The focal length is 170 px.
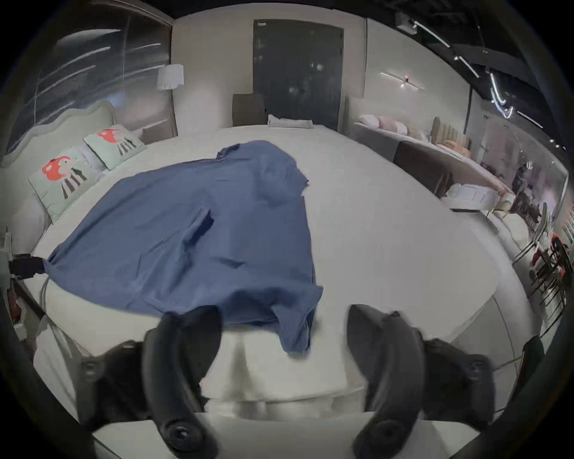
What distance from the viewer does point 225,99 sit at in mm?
2038

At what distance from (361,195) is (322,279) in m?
0.218

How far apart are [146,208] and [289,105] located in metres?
2.862

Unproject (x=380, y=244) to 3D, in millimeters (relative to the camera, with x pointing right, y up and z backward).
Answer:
(129, -19, -213)

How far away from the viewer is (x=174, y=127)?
2.028m

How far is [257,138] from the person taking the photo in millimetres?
709

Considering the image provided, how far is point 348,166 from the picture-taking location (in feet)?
1.464

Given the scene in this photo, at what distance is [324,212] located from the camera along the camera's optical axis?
0.264m

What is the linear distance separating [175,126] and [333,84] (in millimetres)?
2695

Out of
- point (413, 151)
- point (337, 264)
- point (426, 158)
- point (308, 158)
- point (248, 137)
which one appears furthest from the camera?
point (413, 151)

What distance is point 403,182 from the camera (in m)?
0.398

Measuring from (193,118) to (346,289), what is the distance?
123.04 inches

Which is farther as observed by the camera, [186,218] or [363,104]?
[363,104]

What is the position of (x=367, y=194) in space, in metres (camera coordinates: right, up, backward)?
(0.167, 0.074, -0.323)

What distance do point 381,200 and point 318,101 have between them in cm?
288.0

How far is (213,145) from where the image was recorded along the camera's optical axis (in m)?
0.635

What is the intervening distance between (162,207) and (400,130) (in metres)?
3.171

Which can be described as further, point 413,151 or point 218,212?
point 413,151

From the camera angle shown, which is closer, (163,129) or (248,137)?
(248,137)

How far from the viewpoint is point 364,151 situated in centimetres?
61.8

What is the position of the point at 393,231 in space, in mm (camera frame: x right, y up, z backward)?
(168, -1, -236)

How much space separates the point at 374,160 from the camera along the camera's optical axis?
534 millimetres

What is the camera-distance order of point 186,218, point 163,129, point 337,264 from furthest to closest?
point 163,129 > point 186,218 > point 337,264
